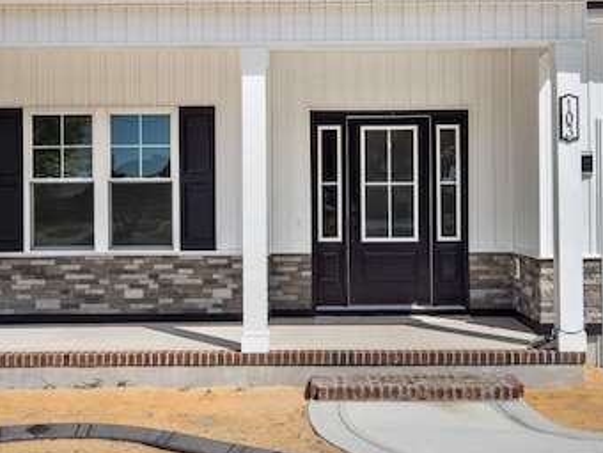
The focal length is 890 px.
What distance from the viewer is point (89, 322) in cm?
965

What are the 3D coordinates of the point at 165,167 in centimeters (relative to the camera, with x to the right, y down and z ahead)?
(-149, -64, 970)

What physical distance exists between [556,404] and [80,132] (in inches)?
224

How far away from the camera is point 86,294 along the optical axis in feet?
31.9

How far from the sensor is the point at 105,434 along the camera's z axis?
20.0ft

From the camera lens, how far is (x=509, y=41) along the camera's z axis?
24.8 feet

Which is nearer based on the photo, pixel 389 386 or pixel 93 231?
pixel 389 386

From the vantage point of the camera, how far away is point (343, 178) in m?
10.0

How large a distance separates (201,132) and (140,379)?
3067 mm

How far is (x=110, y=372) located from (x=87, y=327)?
1.77m

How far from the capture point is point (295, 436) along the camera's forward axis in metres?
6.20

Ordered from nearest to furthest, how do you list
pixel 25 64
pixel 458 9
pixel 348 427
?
pixel 348 427
pixel 458 9
pixel 25 64

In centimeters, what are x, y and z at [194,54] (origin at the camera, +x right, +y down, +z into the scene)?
(-117, -188, 962)

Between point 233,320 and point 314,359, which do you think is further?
point 233,320

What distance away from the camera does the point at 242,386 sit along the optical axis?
766 cm

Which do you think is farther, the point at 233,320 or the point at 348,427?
the point at 233,320

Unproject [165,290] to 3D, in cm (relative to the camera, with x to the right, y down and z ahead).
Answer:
(-149, 70, 973)

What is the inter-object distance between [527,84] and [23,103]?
17.6 feet

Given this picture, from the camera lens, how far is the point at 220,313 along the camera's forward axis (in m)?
9.70

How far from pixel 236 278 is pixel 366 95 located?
2.47 metres

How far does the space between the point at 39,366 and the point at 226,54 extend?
3.95 metres

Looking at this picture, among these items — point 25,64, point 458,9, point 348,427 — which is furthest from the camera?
point 25,64

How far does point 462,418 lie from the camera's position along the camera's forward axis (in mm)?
6604
